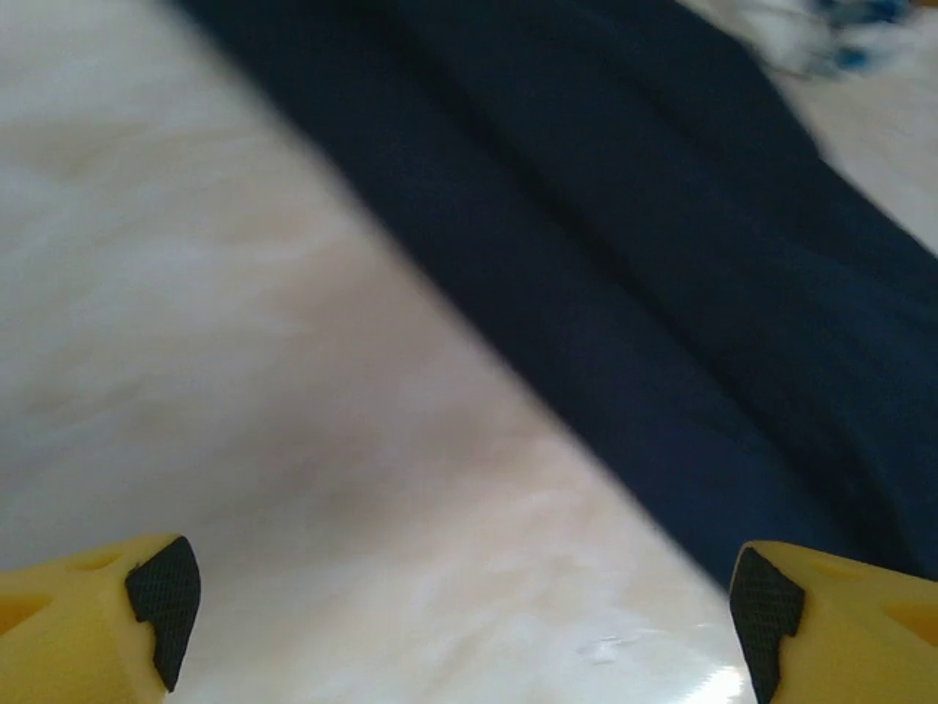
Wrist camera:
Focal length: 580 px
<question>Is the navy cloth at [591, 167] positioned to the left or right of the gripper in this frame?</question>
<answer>Right</answer>
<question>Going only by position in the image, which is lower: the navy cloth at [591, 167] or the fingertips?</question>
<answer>The fingertips</answer>
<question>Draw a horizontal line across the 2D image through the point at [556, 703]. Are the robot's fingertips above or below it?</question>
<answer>Above</answer>
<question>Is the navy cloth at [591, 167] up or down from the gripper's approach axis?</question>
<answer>Up</answer>
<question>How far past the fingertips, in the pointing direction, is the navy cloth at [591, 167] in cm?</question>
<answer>17.0 cm</answer>
